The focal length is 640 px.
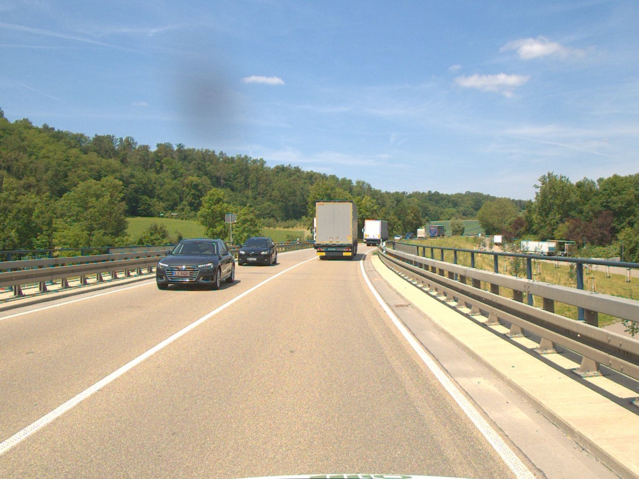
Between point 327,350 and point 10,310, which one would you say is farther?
point 10,310

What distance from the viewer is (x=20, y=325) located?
11177mm

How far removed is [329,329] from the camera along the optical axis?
11.0 m

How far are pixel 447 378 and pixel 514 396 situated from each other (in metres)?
1.02

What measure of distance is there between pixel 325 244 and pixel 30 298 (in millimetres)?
29147

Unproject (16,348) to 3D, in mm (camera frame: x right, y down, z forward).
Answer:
(-4167, 1428, 8935)

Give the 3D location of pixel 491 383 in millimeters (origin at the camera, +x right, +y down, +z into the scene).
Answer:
(1863, 1487, 6991)

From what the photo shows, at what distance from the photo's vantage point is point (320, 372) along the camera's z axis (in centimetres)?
751

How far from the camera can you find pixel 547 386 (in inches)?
250

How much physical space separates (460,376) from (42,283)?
12967mm

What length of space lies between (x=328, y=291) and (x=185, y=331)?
8.85 meters

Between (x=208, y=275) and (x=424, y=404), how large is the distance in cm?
1407

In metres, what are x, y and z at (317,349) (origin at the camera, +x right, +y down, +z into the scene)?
(-0.03, 1.47, 9.06)

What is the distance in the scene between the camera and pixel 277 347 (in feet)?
30.4

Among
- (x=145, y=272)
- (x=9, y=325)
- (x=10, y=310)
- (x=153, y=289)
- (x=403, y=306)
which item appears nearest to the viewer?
(x=9, y=325)

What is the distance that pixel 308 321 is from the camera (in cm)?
1217

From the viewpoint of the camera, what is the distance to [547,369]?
284 inches

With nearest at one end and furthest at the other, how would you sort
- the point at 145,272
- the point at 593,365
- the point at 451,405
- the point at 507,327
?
the point at 451,405, the point at 593,365, the point at 507,327, the point at 145,272

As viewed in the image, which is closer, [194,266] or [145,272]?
[194,266]

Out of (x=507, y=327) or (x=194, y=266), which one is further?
(x=194, y=266)

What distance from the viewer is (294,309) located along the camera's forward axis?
14178 mm

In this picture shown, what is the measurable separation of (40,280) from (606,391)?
1378 centimetres

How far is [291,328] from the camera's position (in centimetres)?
1109
